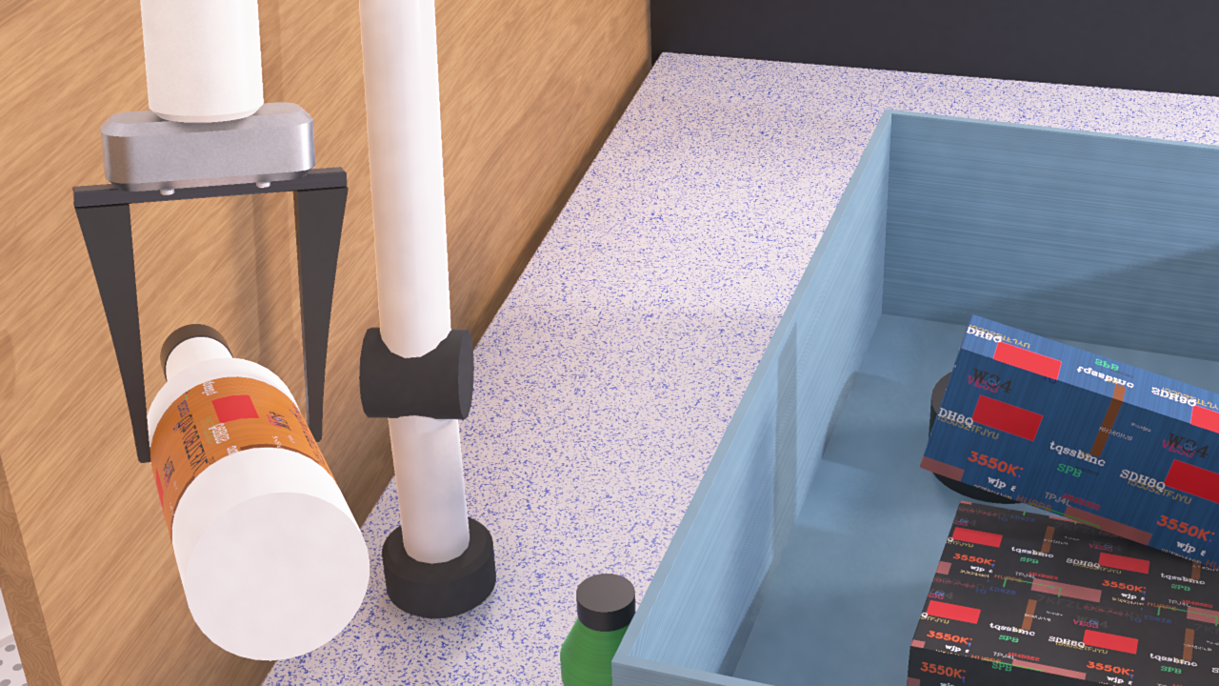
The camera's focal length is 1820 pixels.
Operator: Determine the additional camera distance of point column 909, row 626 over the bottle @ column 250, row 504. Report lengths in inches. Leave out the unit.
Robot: 19.8
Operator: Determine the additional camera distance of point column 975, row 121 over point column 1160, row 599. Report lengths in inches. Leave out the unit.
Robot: 10.9
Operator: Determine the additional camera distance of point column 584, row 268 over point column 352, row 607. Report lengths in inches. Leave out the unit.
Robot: 33.8
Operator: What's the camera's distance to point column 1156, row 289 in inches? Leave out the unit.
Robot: 51.1
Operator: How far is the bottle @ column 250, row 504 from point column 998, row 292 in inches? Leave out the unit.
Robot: 33.9
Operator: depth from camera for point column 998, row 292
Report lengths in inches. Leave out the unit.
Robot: 52.8
